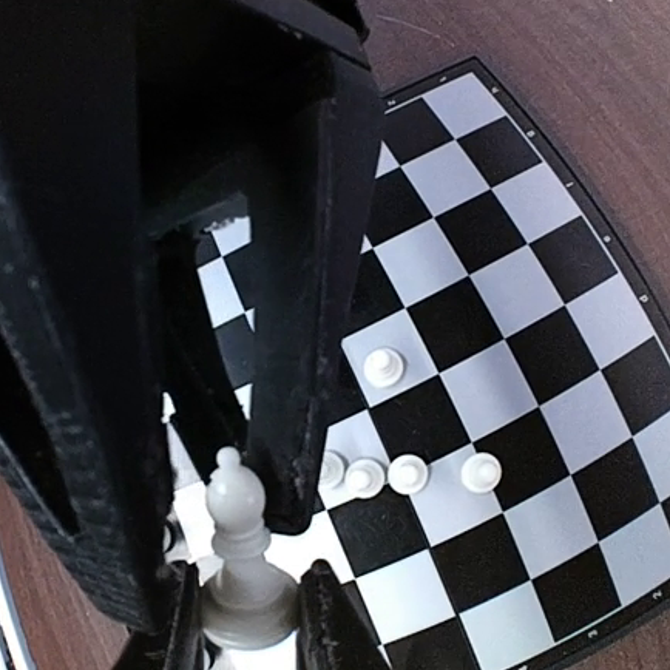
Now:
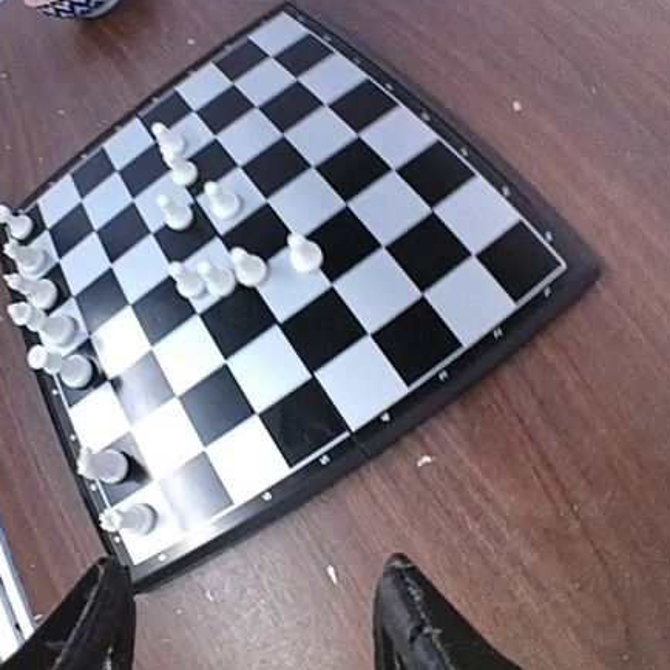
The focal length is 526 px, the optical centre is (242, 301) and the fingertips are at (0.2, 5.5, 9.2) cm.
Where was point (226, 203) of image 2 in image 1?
[384, 363]
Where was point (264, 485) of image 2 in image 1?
out of view
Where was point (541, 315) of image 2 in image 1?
out of view
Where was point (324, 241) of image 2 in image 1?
[505, 455]
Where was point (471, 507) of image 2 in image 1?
out of view
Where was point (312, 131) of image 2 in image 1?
[508, 282]
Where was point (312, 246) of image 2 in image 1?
[489, 459]
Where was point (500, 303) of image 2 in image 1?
out of view
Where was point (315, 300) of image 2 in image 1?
[478, 526]
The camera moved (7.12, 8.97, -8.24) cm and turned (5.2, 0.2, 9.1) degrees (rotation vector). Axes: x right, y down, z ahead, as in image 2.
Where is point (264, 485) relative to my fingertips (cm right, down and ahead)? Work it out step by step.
Match in image 1: out of view, so can't triangulate
Depth by eye: about 23.2 cm
Right of the camera: about 1.0 cm
Down from the camera: about 8.5 cm
From the fingertips = (right, down, depth) - fingertips = (1.0, 8.5, 23.2) - (0.2, 5.5, 9.2) = (0.8, 3.0, 14.0) cm
Between the fingers? no
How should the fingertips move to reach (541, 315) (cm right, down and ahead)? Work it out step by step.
Match in image 1: out of view, so can't triangulate
Depth by eye: about 21.1 cm
Right of the camera: about 13.5 cm
Down from the camera: about 0.6 cm
From the fingertips = (right, down, depth) - fingertips = (13.5, 0.6, 21.1) - (0.2, 5.5, 9.2) = (13.3, -4.9, 11.9) cm
Between the fingers? no
